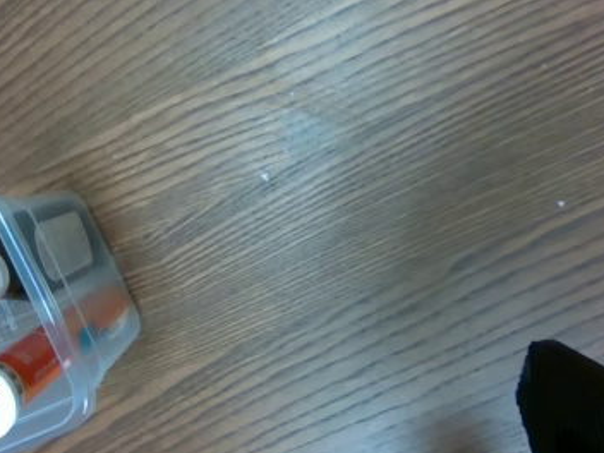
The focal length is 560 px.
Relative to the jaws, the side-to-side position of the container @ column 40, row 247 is 11.2 centimetres left.
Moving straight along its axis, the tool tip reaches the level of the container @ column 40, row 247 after 18.0 centimetres.
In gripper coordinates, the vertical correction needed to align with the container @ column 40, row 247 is 9.1 centimetres down.
